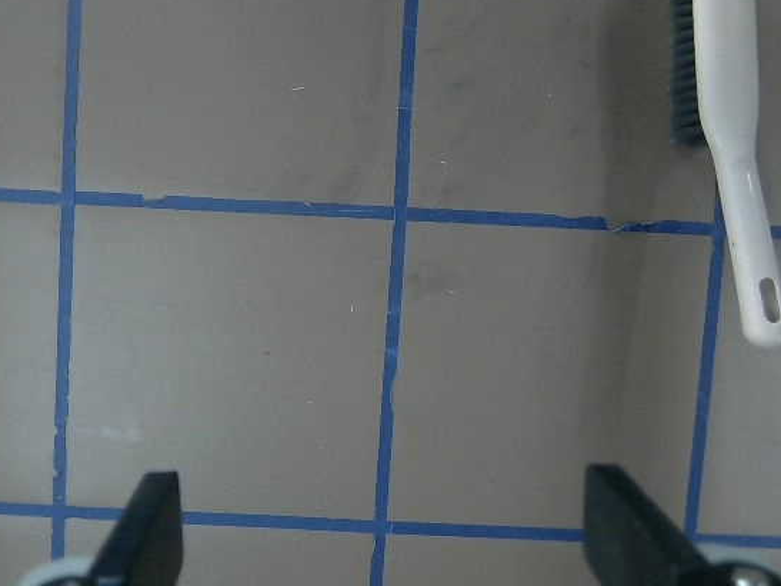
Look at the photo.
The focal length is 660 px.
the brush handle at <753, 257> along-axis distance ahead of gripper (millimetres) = 262
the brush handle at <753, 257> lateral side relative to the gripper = right
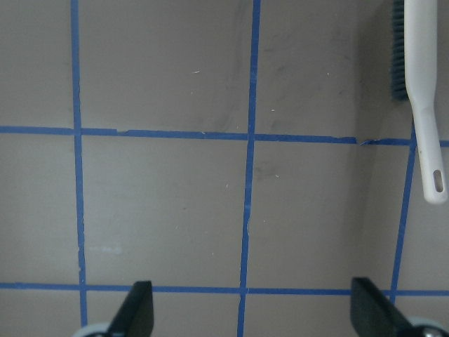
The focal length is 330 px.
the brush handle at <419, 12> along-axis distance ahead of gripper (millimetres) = 260
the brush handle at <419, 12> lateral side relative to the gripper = right
